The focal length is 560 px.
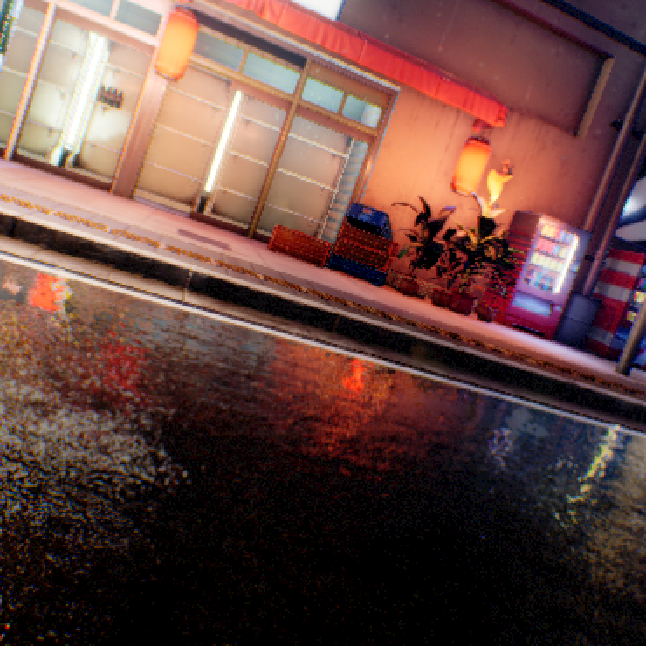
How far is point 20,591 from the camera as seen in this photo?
1.35 m

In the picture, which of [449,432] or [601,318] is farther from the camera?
[601,318]

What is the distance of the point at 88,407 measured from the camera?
228 cm

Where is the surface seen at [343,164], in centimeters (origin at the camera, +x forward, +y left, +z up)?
(1114, -42, 326)

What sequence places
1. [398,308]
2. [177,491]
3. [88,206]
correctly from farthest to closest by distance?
1. [398,308]
2. [88,206]
3. [177,491]

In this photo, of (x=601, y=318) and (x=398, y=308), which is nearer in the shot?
(x=398, y=308)

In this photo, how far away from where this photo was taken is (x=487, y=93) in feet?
30.4

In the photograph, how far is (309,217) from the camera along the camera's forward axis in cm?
1135

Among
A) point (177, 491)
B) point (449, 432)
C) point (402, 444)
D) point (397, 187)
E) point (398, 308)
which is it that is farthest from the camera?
point (397, 187)

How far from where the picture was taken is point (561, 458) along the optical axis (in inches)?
152

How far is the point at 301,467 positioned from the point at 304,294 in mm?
3293

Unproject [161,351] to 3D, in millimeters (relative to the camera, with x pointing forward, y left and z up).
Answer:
(3193, 900, -147)

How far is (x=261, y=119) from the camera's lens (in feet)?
34.9

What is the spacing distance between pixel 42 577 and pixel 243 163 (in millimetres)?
10133

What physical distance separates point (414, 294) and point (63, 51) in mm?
7491

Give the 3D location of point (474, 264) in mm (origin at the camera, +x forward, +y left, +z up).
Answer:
(9759, -2686, 1067)

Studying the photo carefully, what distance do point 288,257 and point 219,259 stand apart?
2.84 m

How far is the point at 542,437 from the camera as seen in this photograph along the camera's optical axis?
4.23 meters

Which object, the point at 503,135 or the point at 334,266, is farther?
the point at 503,135

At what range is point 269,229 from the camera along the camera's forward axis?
1124cm

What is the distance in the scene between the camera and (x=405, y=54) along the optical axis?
8.85m

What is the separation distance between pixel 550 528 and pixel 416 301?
250 inches

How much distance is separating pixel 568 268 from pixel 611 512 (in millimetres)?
7470
